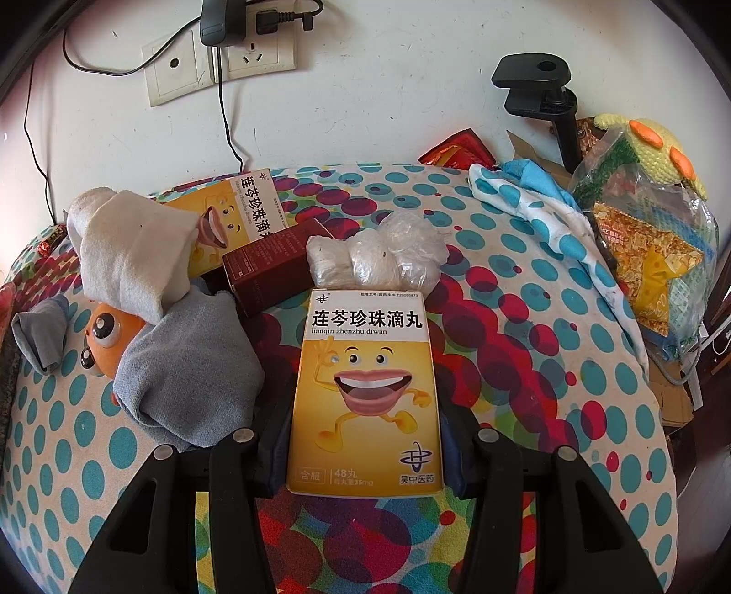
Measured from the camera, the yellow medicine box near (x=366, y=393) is 9.5cm away.
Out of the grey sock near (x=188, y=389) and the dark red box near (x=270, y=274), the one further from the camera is the dark red box.
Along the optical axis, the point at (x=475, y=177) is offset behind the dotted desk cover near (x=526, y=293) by 6.5cm.
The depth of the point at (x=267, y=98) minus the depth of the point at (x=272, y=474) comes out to 14.8cm.
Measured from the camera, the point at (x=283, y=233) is 15.3cm away.
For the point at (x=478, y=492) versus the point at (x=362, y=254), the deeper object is the point at (x=362, y=254).
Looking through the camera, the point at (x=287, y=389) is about 9.9cm away.
